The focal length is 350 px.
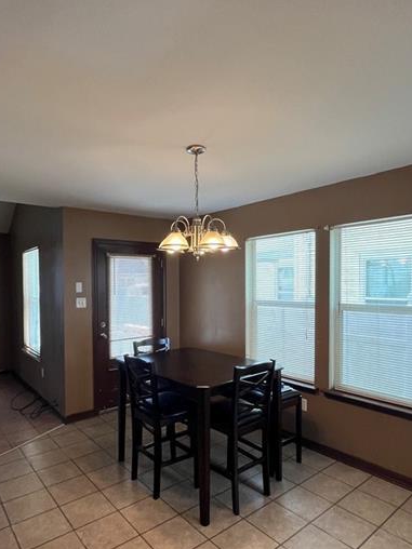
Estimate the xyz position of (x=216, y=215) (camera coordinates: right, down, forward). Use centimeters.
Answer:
(13, -71, 439)

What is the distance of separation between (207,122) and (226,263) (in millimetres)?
2347

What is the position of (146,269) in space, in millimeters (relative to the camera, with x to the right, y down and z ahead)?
(-792, -52, 4656)

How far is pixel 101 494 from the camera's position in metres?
2.51

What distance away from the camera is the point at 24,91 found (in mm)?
1630

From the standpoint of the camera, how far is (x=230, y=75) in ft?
5.03

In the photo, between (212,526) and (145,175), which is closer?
(212,526)

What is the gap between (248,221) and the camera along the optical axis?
3.95 meters

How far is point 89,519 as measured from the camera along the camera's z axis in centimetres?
223

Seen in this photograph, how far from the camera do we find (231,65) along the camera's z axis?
1.47m

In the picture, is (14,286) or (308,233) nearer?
(308,233)

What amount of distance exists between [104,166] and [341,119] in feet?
5.40

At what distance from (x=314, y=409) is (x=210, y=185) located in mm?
2261

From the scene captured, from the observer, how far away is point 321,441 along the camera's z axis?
3.15 meters

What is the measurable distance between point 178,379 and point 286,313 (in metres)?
1.55

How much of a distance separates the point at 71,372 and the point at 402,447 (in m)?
3.23

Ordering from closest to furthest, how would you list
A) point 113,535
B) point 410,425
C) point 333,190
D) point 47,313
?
point 113,535 < point 410,425 < point 333,190 < point 47,313

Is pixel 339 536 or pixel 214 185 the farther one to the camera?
pixel 214 185

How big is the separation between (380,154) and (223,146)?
3.58 ft

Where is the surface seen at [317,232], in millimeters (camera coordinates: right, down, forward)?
(1018, -372, 3283)

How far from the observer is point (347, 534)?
213 centimetres

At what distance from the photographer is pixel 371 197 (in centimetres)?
292

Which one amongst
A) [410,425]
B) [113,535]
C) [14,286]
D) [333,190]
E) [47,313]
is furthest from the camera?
[14,286]
